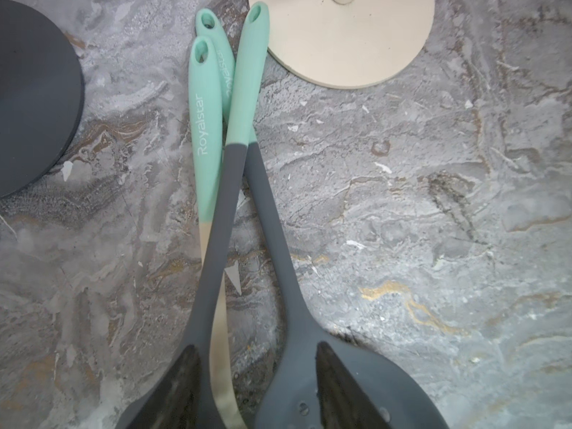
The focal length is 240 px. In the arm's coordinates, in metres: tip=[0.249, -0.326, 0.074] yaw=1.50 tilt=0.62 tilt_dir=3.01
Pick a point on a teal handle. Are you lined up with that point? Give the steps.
Teal handle: at (203, 78)
Going straight down, the gripper lands at: (254, 317)
Gap right in the image ≈ -0.032 m
Gap up in the image ≈ 0.135 m
Image right, in the arm's axes = (cos(yaw), sin(yaw)) = (cos(1.50), sin(1.50)) = (0.071, 0.997)
Image up, in the arm's axes = (-sin(yaw), cos(yaw)) = (-0.997, 0.071)
Move = gap right × image right + gap up × image up = -0.032 × (0.071, 0.997) + 0.135 × (-0.997, 0.071) = (-0.137, -0.022) m
Target = tip + move = (0.249, -0.326) + (-0.137, -0.022) = (0.112, -0.348) m
Length of the move = √((-0.137)² + (-0.022)²) = 0.139 m
Lined up (within 0.02 m)? 0.139 ≥ 0.02, so no
